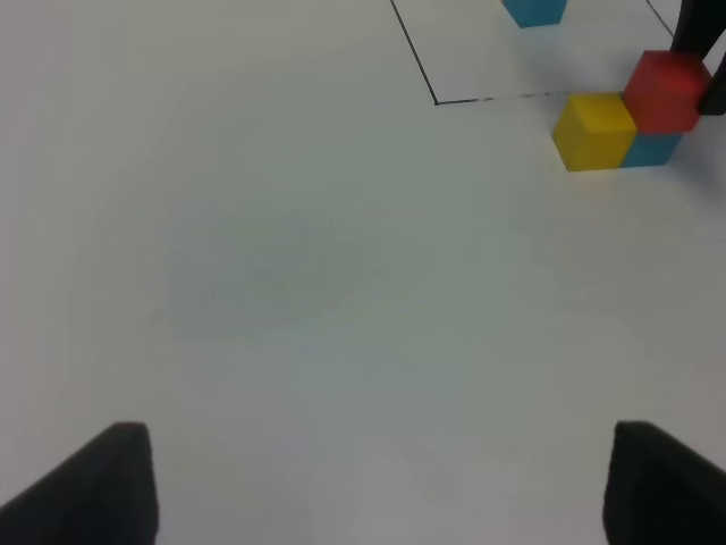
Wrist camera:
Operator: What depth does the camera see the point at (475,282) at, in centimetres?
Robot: ~43.6 centimeters
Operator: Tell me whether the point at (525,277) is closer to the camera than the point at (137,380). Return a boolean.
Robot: False
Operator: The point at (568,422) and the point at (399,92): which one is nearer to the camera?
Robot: The point at (568,422)
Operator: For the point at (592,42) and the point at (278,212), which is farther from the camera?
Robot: The point at (592,42)
